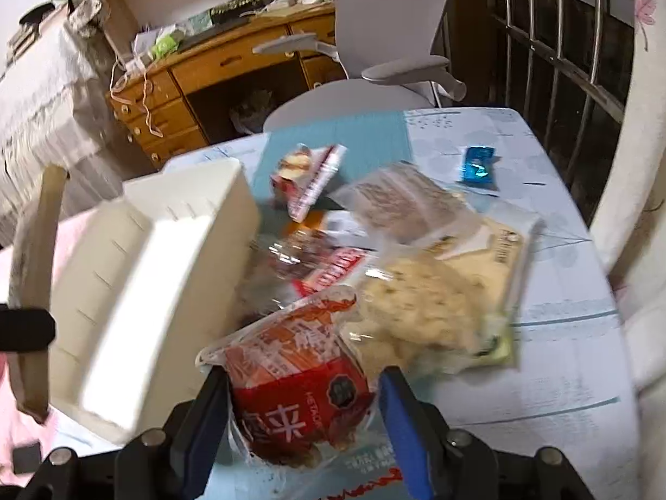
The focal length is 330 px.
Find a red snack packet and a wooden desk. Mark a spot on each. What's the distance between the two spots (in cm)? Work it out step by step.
Red snack packet: pixel (298, 391), depth ≈ 10.1 cm
Wooden desk: pixel (207, 74), depth ≈ 105.8 cm
Offset in the image plane ≈ 93.3 cm
Depth offset = 105.8 - 10.1 = 95.7 cm
Total distance = sqrt(offset in the image plane^2 + depth offset^2) = sqrt(93.3^2 + 95.7^2) = 133.7 cm
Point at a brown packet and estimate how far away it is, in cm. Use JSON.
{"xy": [35, 282], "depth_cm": 11.4}
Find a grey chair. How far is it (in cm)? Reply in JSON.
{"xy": [386, 48], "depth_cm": 73.3}
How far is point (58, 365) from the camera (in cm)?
34.1
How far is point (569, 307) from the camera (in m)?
0.243
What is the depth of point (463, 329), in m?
0.221
